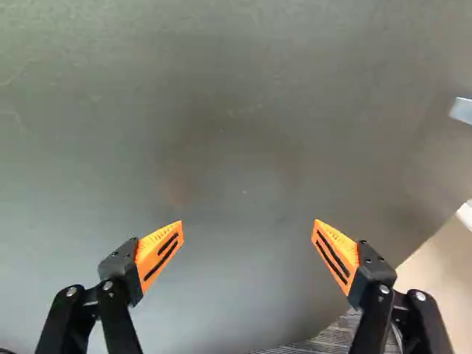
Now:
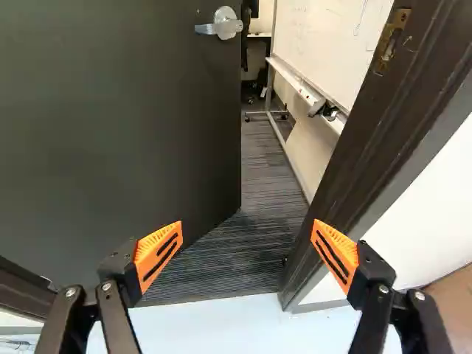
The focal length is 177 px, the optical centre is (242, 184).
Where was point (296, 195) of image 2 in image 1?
hidden
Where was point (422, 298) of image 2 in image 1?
on the gripper
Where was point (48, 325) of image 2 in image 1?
on the gripper
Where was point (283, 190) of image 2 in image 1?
hidden
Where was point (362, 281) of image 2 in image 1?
on the gripper
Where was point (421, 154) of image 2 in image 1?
out of view
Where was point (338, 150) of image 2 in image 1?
out of view
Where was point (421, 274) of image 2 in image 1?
out of view
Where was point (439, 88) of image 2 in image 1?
out of view
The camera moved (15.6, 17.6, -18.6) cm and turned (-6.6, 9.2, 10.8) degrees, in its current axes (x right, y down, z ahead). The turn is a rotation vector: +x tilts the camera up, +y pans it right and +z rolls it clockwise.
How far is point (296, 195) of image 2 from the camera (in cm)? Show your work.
Match in image 1: hidden, so can't triangulate
Depth ≈ 134.3 cm
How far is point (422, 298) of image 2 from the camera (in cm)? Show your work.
Match in image 1: it moves with the camera, so can't triangulate
Depth ≈ 9.6 cm
